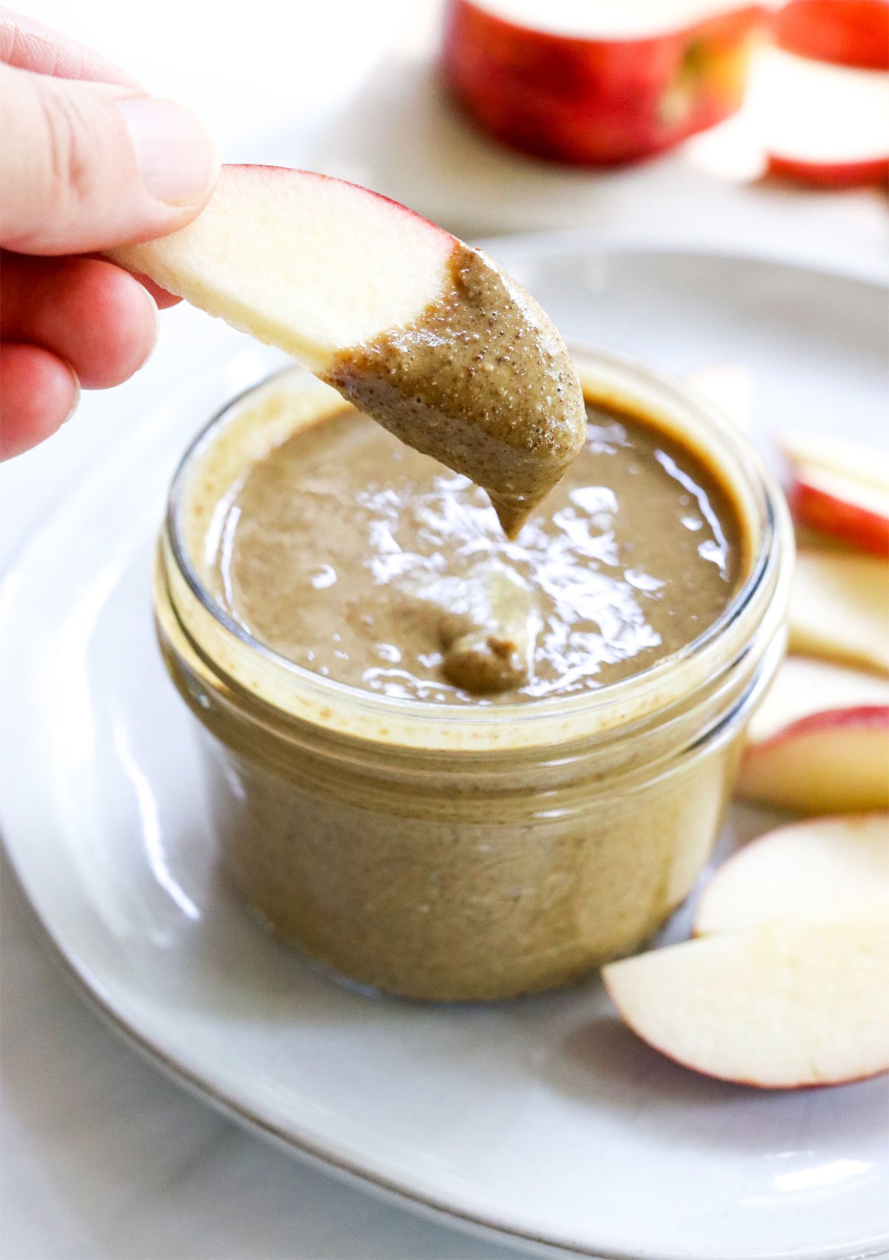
Length of the jar rim? Answer in a sentence. -> Along its longest axis, the jar rim measures 0.072 m.
Length of the creamy brown spread near x=455, y=574? Answer in a sentence. -> Along its longest axis, the creamy brown spread near x=455, y=574 measures 0.072 m.
gripper aperture needed for the apple slice with nut butter near x=385, y=322? Answer in a sentence. -> The physical width of the apple slice with nut butter near x=385, y=322 comes out to 0.022 m.
How wide should I open the fingers to get around the glass jar near x=467, y=780? Answer in a sentence. -> The glass jar near x=467, y=780 measures 0.084 m across.
Checking: how far is the apple slice with nut butter near x=385, y=322 from my camera right now? Answer in a sentence. -> From the viewpoint of this photo, the apple slice with nut butter near x=385, y=322 is 0.241 m away.
How far is the glass jar near x=467, y=780 from where the picture was taken? Answer in a sentence. -> From the lens, the glass jar near x=467, y=780 is about 0.250 m away.
